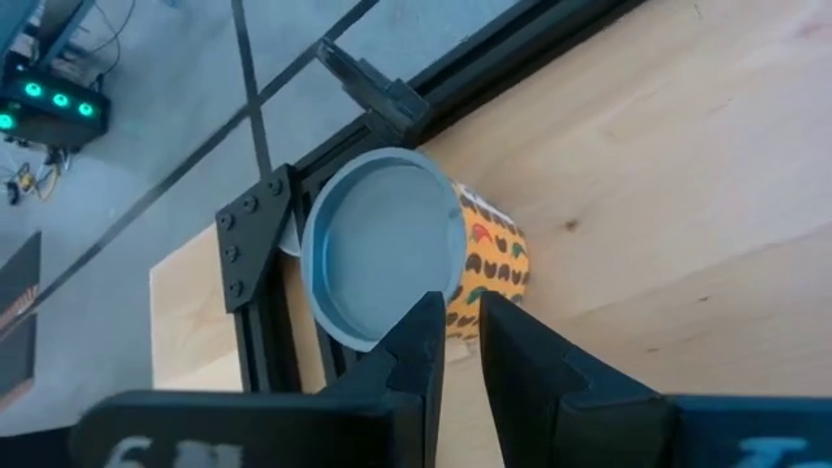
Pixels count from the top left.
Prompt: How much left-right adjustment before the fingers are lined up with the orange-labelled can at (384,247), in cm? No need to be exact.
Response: 2 to the left

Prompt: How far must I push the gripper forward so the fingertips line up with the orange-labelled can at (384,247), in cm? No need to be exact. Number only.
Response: 3

